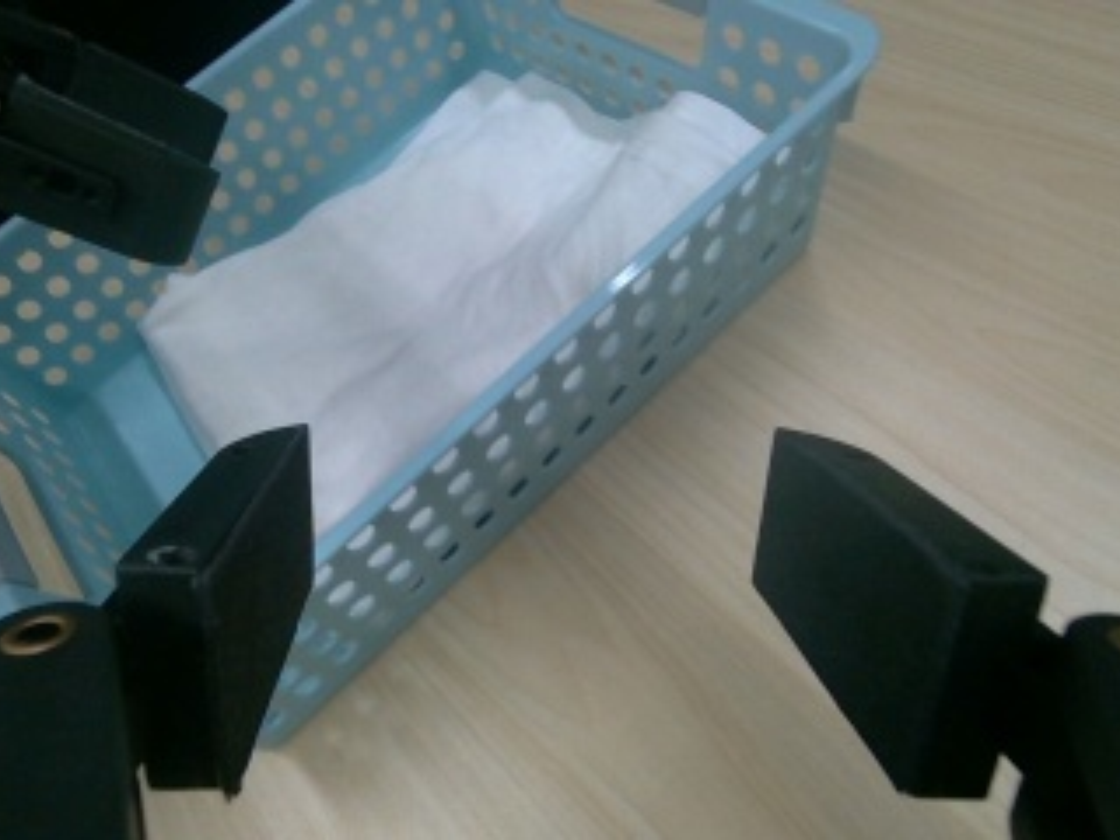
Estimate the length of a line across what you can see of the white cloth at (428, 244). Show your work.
Physical size: about 21.2 cm
Endpoints: (204, 446), (584, 105)
Size in the image = sqrt((584 - 204)^2 + (446 - 105)^2) = 511 px
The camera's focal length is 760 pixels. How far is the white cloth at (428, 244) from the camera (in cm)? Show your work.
Distance = focal length * physical size / size in the image = 760 * 21.2 / 511 = 31.5 cm
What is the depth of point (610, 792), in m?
0.218
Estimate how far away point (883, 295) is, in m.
0.270
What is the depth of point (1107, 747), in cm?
5.4
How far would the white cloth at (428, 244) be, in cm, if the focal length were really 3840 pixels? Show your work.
Distance = focal length * physical size / size in the image = 3840 * 21.2 / 511 = 159.3 cm
